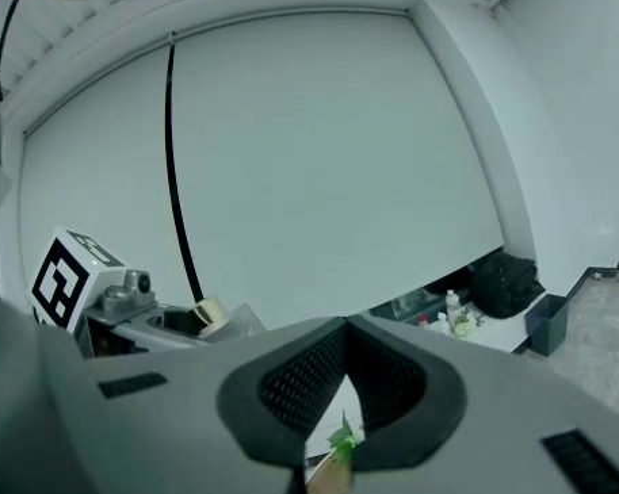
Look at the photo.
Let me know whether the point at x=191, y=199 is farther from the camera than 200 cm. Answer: no
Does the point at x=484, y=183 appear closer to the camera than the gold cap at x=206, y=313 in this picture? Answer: no
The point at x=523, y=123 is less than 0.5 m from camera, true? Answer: no
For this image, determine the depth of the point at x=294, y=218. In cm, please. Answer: 92.8 cm
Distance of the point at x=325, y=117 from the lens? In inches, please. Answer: 35.6 in
